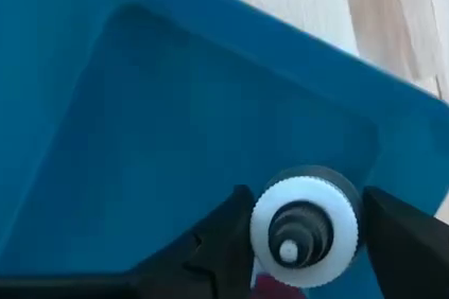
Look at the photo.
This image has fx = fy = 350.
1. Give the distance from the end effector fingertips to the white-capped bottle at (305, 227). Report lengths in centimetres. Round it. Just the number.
3
